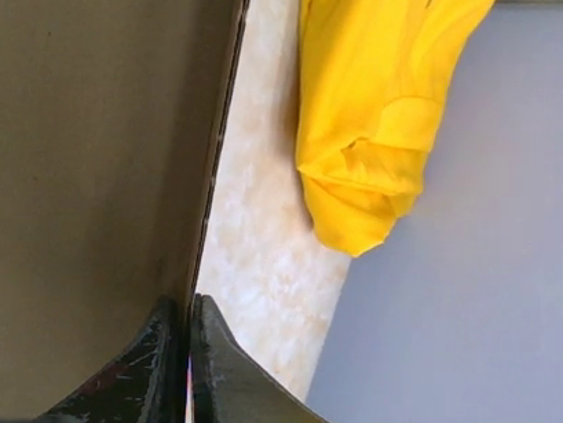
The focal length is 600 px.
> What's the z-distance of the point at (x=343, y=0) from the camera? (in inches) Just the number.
15.0
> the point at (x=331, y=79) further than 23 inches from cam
No
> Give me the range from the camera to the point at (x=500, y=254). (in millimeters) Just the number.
595
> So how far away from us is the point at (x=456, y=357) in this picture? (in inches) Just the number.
22.8
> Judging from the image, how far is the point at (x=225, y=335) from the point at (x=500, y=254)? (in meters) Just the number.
0.530
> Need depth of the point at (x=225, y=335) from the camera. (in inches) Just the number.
4.4
